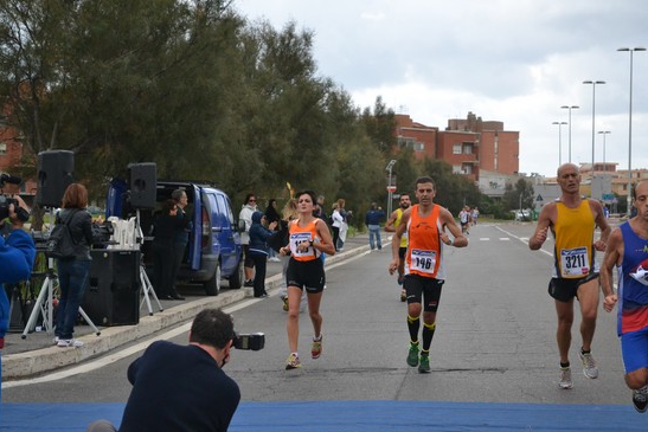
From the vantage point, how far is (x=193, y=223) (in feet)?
60.1

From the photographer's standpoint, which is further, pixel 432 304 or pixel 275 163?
pixel 275 163

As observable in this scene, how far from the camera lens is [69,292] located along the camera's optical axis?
11.9 m

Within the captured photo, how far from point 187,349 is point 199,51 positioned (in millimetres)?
20431

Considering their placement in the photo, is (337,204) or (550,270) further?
(337,204)

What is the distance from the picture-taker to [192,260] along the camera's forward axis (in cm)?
1827

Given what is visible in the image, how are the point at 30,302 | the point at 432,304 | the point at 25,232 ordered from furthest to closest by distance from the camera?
the point at 30,302
the point at 432,304
the point at 25,232

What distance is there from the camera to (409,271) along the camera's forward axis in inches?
428

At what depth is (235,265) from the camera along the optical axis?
819 inches

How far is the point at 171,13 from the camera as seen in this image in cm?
2388

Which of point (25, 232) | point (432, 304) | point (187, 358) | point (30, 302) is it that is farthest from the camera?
point (30, 302)

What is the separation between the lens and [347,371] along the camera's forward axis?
11.0 meters

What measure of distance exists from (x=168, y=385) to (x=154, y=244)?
13041mm

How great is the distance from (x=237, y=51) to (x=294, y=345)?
63.5 feet

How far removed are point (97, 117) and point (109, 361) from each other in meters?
11.9

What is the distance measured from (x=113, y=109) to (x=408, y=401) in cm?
1521

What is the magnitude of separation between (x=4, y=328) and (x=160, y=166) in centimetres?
1872

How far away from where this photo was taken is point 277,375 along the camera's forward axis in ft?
35.6

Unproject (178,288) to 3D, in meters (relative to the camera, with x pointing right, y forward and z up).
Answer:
(-2.84, 20.90, -1.41)

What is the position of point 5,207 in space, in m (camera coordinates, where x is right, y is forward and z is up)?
(-1.88, 6.35, 0.05)

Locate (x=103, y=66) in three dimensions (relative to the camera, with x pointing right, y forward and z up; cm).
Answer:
(-452, 2203, 306)

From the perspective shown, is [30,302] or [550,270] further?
[550,270]

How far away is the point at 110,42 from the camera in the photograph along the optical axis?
2270 centimetres
